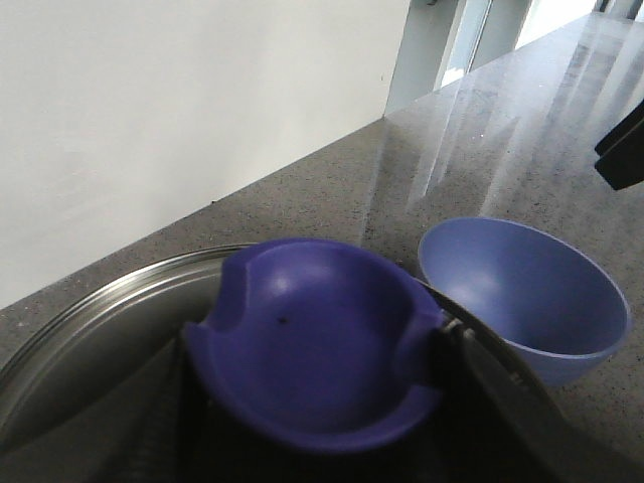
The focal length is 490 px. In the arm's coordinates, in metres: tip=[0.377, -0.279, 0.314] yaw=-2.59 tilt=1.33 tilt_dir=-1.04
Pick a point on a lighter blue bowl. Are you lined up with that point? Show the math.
Lighter blue bowl: at (533, 287)
Spot straight below the gripper: (320, 362)
Offset right in the picture ≈ 0.193 m
Offset up in the picture ≈ 0.229 m
Picture right, in the arm's axes = (cos(yaw), sin(yaw)) = (cos(-2.59), sin(-2.59)) = (-0.852, -0.524)
Picture up, in the arm's axes = (-sin(yaw), cos(yaw)) = (0.524, -0.852)
Move = offset right × picture right + offset up × picture up = 0.193 × (-0.852, -0.524) + 0.229 × (0.524, -0.852) = (-0.044, -0.296) m
Goal = tip + move = (0.377, -0.279) + (-0.044, -0.296) = (0.333, -0.575) m
Distance to move = √((-0.044)² + (-0.296)²) = 0.299 m
Lined up (within 0.02 m)? 0.299 ≥ 0.02, so no
